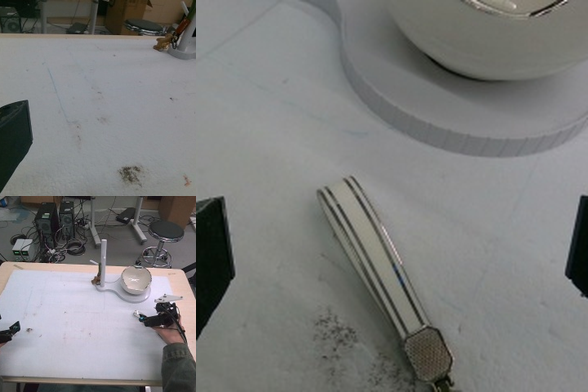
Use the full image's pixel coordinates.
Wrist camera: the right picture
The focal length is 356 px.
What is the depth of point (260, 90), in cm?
20.7
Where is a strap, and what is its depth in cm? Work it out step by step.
Position in the image: (374, 262)
Opposite edges: (373, 295), (408, 276)
Size in the image = √((408 - 373)² + (295 - 276)²) = 40 px
Real size ≈ 1.6 cm
Distance from the camera = focal length × real size / size in the image = 356 × 1.6 / 40 = 14.2 cm
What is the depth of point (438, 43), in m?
0.167
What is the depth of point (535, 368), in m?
0.139
